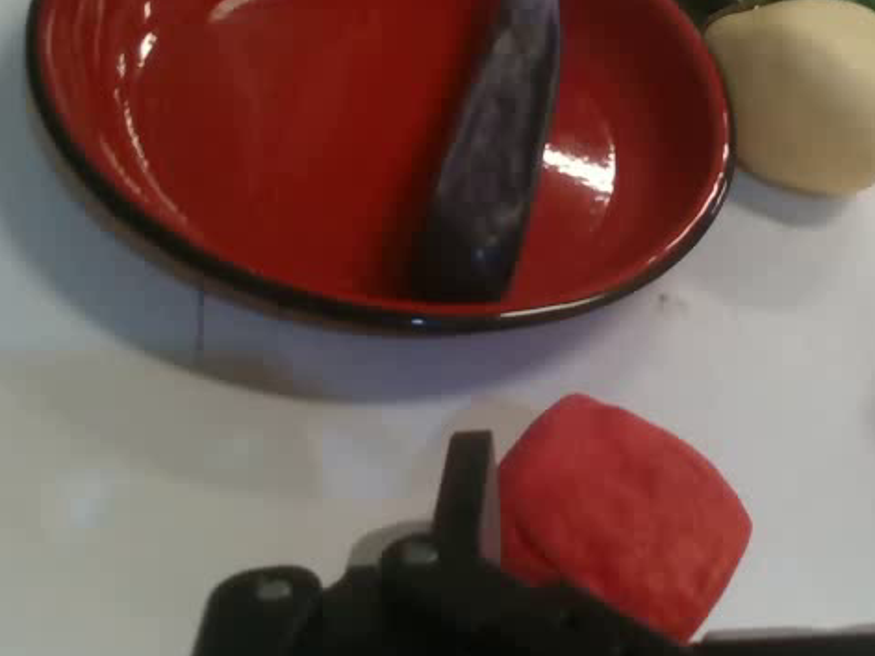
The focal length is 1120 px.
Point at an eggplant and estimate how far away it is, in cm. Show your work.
Pixel: (495, 132)
Endpoints: (459, 109), (546, 136)
Size in pixels = √((546 - 459)² + (136 - 109)²) = 91 px
Physical size ≈ 3.1 cm
Depth = focal length × physical size / size in pixels = 1120 × 3.1 / 91 = 38.2 cm
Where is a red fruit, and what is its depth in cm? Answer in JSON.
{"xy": [623, 512], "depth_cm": 26.4}
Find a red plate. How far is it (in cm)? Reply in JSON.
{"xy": [199, 60], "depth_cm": 41.1}
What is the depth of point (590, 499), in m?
0.265
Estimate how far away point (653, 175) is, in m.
0.423
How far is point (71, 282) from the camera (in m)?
0.340
